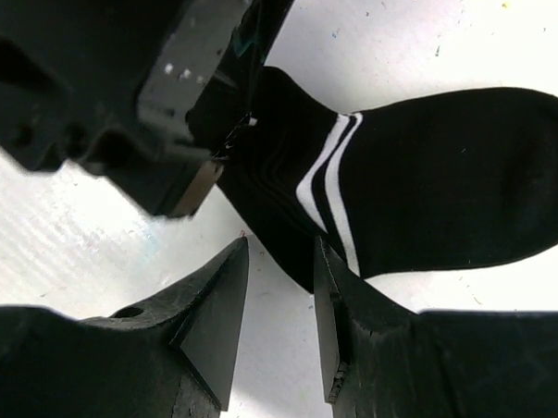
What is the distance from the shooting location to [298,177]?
0.15 meters

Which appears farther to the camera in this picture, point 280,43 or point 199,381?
point 280,43

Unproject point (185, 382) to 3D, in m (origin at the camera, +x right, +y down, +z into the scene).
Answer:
(-0.018, 0.034, 0.072)

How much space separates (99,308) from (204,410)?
0.284 feet

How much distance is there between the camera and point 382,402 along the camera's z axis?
52 millimetres

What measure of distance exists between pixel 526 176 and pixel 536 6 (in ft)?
0.26

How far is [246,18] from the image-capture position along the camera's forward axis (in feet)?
0.30

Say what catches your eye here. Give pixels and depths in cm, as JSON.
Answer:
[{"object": "sock", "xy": [452, 188], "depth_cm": 15.8}]

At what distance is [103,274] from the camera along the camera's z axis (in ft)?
0.50

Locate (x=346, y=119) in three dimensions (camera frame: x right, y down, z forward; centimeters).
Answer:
(2.8, -3.7, 15.0)

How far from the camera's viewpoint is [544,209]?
0.16 meters

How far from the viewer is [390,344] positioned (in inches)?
1.69

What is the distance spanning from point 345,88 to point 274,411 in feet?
0.48

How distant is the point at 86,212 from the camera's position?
148 millimetres

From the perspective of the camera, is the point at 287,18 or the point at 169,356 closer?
the point at 169,356

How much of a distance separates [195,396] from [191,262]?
8.1 centimetres

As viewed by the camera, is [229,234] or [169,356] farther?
[229,234]

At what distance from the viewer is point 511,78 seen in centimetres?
16.1
